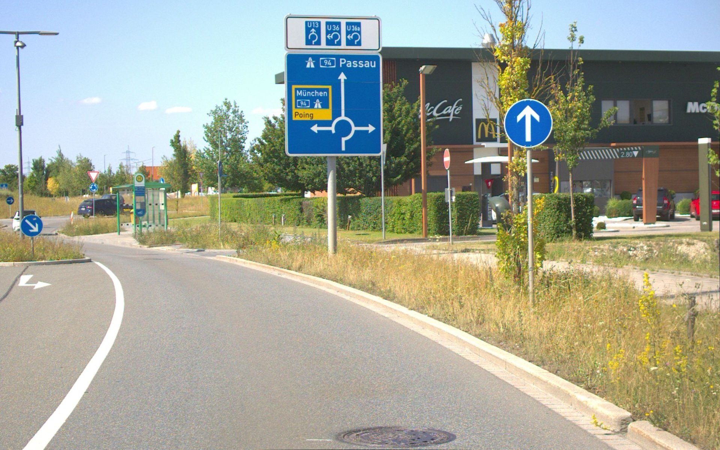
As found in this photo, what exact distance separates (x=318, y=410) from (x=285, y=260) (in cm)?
2129

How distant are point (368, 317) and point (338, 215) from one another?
4148 centimetres

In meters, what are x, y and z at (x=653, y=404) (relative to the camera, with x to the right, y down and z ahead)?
(2.03, 1.25, 8.80)

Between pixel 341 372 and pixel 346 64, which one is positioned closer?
pixel 341 372

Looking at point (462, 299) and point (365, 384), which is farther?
point (462, 299)

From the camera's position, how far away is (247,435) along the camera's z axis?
8.50m

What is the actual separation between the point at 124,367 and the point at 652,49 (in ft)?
214

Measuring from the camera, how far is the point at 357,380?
11.1 meters

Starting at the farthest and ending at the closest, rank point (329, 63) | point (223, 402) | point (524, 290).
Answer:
1. point (329, 63)
2. point (524, 290)
3. point (223, 402)

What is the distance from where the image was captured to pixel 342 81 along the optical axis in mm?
32459

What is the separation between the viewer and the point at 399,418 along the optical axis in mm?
9133

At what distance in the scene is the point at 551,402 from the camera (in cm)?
983

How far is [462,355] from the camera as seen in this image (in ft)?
42.0

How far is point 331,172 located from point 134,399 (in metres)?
43.3

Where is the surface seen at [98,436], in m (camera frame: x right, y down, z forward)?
(-1.73, 1.43, 8.55)

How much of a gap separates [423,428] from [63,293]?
14866 millimetres

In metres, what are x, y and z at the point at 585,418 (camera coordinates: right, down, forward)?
(1.61, 1.39, 9.06)

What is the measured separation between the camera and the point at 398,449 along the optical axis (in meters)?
8.06

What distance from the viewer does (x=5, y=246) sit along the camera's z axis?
3477 cm

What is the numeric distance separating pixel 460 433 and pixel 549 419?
784 mm

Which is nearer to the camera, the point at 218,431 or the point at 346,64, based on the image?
the point at 218,431

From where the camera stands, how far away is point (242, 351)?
13.3 metres

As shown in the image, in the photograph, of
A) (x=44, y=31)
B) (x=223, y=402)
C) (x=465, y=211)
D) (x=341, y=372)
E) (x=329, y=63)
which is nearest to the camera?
(x=223, y=402)
